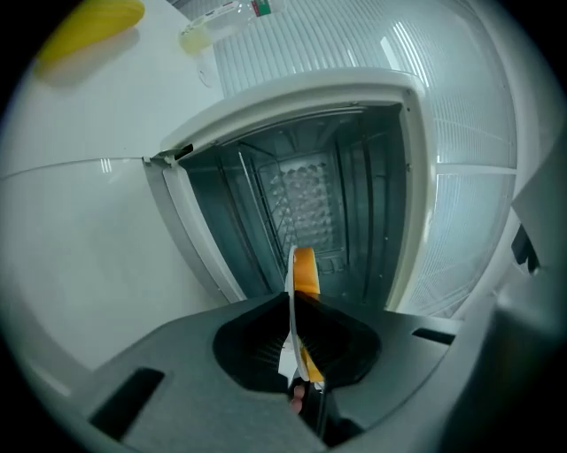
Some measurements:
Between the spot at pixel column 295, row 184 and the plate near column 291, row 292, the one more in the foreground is the plate near column 291, row 292.
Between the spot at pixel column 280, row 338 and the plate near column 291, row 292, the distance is 0.04 meters.
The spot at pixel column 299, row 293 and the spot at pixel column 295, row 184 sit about 0.27 meters from each other.
